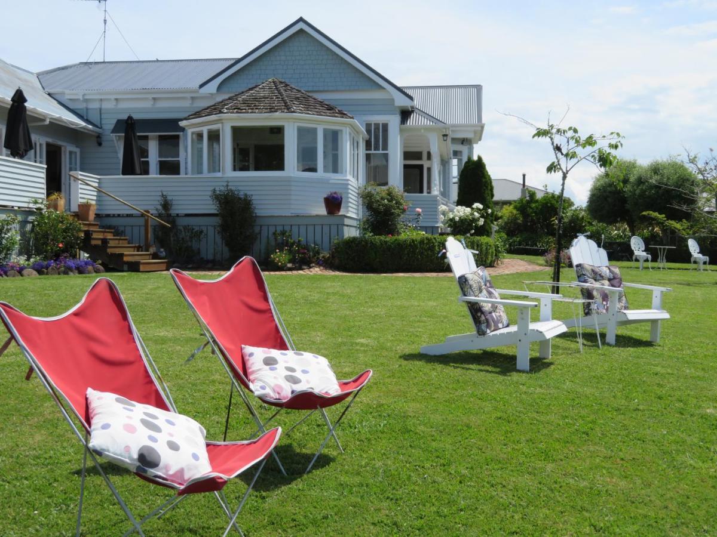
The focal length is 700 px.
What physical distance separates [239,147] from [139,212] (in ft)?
9.90

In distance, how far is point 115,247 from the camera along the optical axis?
50.1 ft

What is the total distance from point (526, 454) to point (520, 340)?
2276 mm

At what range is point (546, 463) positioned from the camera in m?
4.20

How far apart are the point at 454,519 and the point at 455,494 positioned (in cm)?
28

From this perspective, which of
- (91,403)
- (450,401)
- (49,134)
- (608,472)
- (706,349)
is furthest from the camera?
(49,134)

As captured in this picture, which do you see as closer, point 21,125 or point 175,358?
point 175,358

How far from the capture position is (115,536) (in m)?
3.29

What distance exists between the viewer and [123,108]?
69.3 ft

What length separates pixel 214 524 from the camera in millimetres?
3420

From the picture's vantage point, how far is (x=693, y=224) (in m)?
25.0

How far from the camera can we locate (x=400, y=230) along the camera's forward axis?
18.0 m

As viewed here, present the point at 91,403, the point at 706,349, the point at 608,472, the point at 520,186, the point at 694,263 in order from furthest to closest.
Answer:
the point at 520,186 → the point at 694,263 → the point at 706,349 → the point at 608,472 → the point at 91,403

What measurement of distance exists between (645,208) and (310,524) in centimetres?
3080

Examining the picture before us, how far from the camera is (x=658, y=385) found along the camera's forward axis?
6.09 meters

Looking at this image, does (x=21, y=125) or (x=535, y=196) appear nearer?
(x=21, y=125)

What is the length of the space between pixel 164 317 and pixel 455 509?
6.03 metres

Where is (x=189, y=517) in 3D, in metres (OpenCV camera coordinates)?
(-0.84, 1.24, 3.48)

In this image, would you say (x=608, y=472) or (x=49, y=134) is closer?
(x=608, y=472)

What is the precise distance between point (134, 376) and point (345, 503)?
130cm

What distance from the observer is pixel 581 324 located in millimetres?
7828

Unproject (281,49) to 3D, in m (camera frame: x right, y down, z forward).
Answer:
(-2.28, -6.48, 20.69)

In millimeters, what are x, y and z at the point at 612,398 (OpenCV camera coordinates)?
(2025, 1042, 5598)
